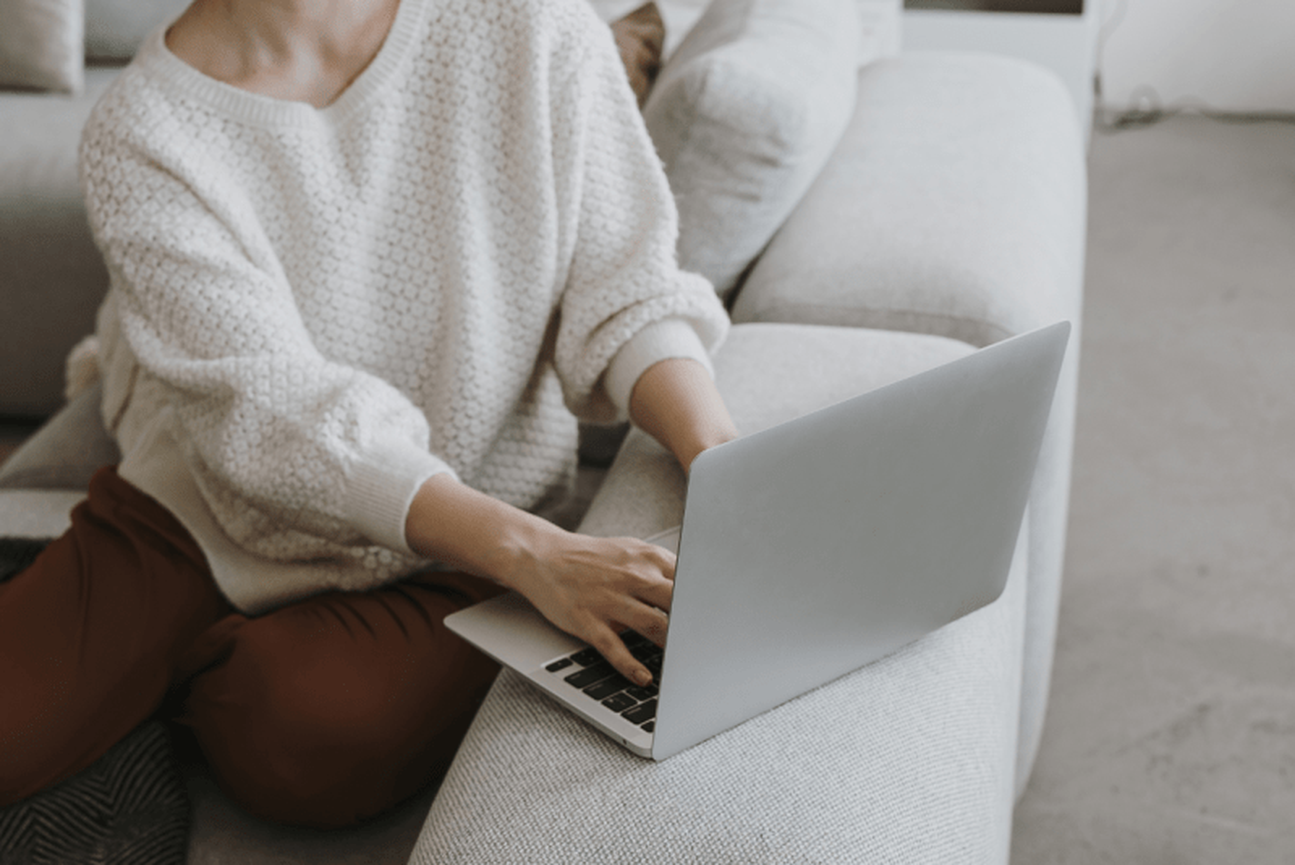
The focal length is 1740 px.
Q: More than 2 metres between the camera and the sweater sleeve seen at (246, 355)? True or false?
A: false
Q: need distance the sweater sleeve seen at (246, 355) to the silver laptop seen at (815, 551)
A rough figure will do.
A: approximately 0.6 metres
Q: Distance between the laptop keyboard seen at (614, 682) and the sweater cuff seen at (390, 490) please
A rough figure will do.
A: approximately 0.3 metres
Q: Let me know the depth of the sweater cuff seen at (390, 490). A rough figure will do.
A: approximately 1.4 metres
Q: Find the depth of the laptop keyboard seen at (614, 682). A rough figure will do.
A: approximately 1.2 metres
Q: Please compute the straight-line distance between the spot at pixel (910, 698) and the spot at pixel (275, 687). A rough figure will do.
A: approximately 0.5 metres
